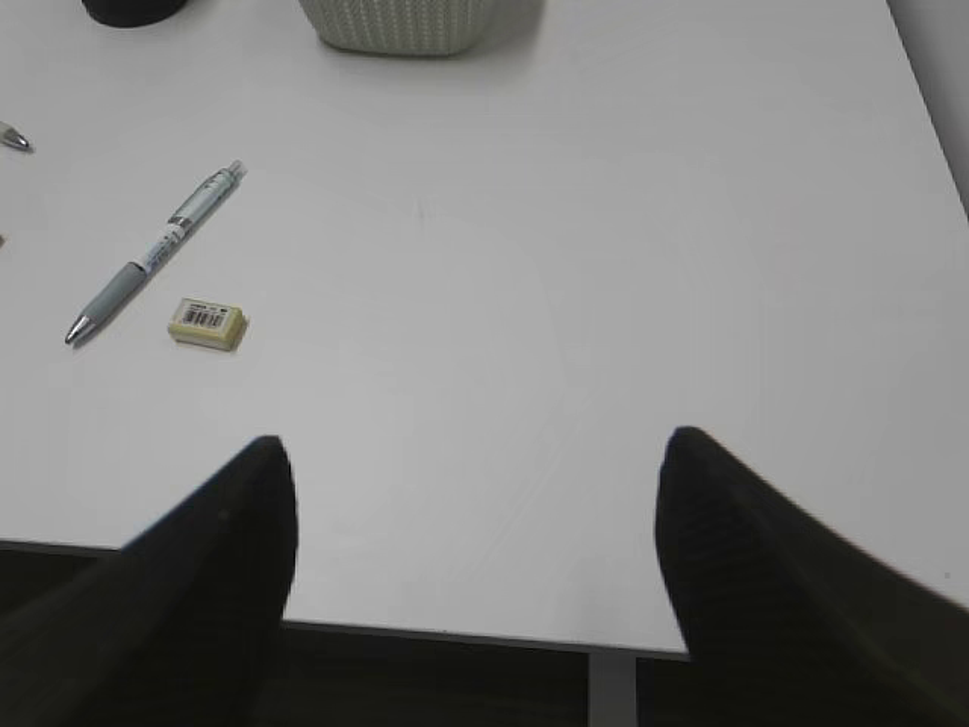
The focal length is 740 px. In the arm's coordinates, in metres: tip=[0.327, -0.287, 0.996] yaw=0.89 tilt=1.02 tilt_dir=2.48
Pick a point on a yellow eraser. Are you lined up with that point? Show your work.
Yellow eraser: pixel (203, 324)
Spot straight below the gripper: (494, 698)
Gap right in the image ~ -0.145 m
Gap up in the image ~ 0.176 m
Image right, in the arm's axes = (cos(yaw), sin(yaw)) = (cos(0.89), sin(0.89)) = (0.629, 0.777)
Image up, in the arm's axes = (-sin(yaw), cos(yaw)) = (-0.777, 0.629)
Move = gap right * image right + gap up * image up = -0.145 * (0.629, 0.777) + 0.176 * (-0.777, 0.629) = (-0.228, -0.002) m
Target = tip + move = (0.327, -0.287) + (-0.228, -0.002) = (0.099, -0.289) m
Length of the move = sqrt((-0.228)**2 + (-0.002)**2) = 0.228 m
Lined up (within 0.02 m)? 0.228 >= 0.02, so no
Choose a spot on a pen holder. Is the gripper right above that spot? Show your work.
Pen holder: pixel (368, 26)
Spot straight below the gripper: (494, 698)
Gap right in the image ~ -0.072 m
Gap up in the image ~ 0.400 m
Image right, in the arm's axes = (cos(yaw), sin(yaw)) = (cos(0.89), sin(0.89)) = (0.629, 0.777)
Image up, in the arm's axes = (-sin(yaw), cos(yaw)) = (-0.777, 0.629)
Move = gap right * image right + gap up * image up = -0.072 * (0.629, 0.777) + 0.400 * (-0.777, 0.629) = (-0.356, 0.196) m
Target = tip + move = (0.327, -0.287) + (-0.356, 0.196) = (-0.029, -0.091) m
Length of the move = sqrt((-0.356)**2 + 0.196**2) = 0.406 m
Lined up (within 0.02 m)? 0.406 >= 0.02, so no
